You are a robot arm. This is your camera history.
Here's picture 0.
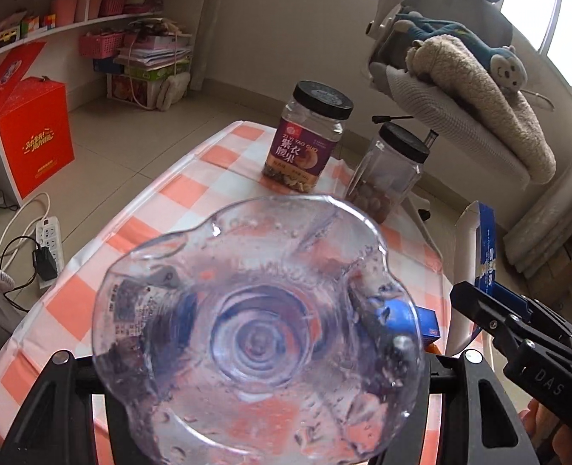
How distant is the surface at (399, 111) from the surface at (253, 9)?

84.1 cm

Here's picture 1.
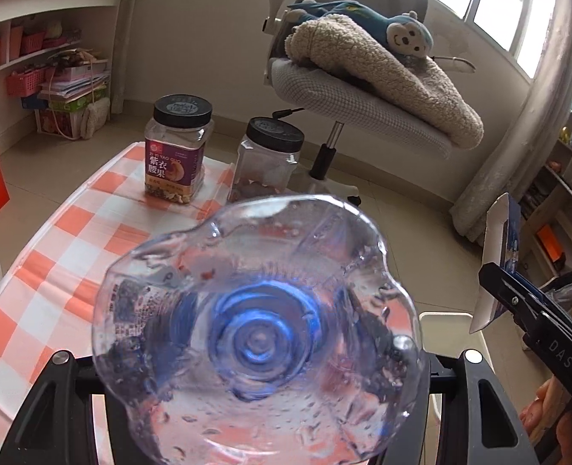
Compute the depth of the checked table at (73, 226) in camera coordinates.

31.3 cm

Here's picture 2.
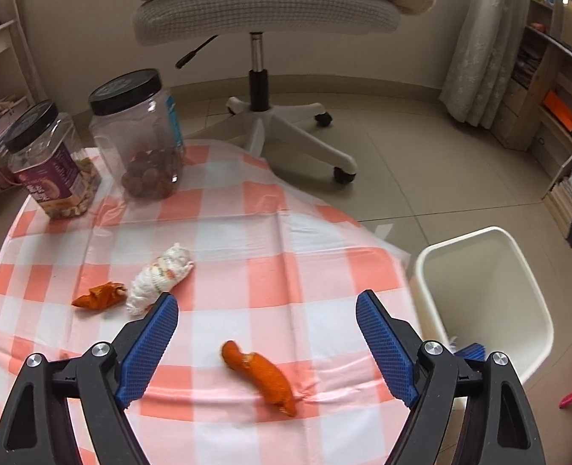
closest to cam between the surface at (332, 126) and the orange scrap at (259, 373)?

the orange scrap at (259, 373)

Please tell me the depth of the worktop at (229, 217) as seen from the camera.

30.7 cm

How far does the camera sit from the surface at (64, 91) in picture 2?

75.8 cm

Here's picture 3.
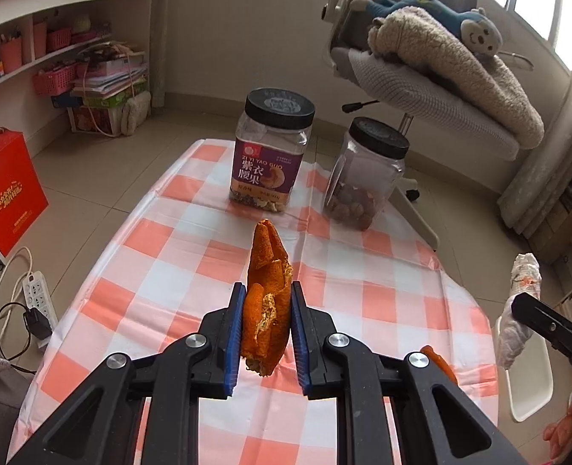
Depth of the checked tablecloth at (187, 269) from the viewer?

30.9 cm

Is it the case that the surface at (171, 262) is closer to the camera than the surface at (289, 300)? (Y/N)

N

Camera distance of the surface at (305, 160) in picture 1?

130.7 cm

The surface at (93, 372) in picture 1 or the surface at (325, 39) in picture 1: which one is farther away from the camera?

the surface at (325, 39) in picture 1

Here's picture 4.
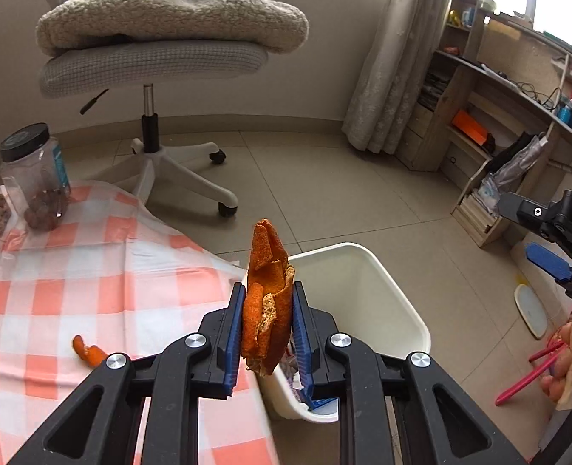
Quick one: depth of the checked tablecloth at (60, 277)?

25.4 cm

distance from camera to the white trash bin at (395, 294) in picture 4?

36.7 cm

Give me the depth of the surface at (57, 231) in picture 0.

46.0 cm

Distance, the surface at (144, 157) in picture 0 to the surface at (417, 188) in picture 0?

127.9 cm

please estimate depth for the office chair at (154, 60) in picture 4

31.2 cm

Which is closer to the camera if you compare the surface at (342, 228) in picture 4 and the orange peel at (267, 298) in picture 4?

the orange peel at (267, 298) in picture 4

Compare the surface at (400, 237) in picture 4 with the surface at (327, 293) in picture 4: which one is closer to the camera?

the surface at (327, 293) in picture 4

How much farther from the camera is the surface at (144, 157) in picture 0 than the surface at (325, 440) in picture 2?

60.2 cm

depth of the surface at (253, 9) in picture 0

87.4 cm

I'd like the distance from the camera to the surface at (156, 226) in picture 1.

37.5 cm

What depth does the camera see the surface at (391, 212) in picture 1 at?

120.8 cm

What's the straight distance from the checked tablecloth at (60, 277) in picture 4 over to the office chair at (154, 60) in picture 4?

35.9 cm

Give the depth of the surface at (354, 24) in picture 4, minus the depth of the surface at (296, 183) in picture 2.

27.0 cm

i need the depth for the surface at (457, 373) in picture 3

27.6 cm

